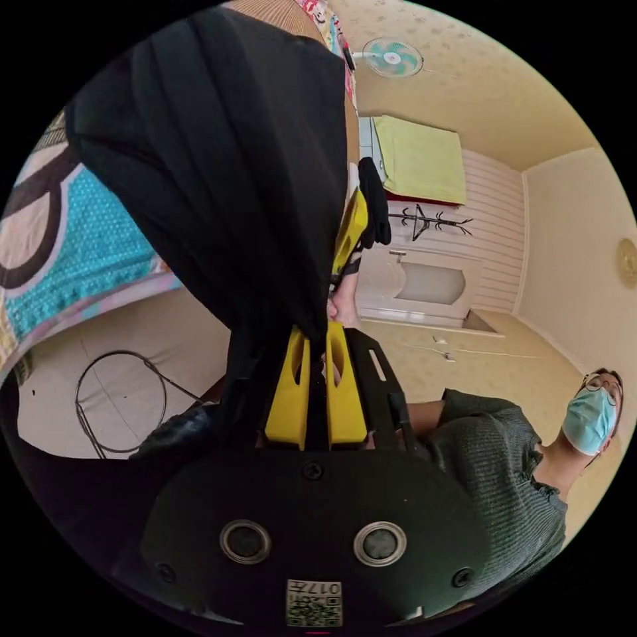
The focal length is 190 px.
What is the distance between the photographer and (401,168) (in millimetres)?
1545
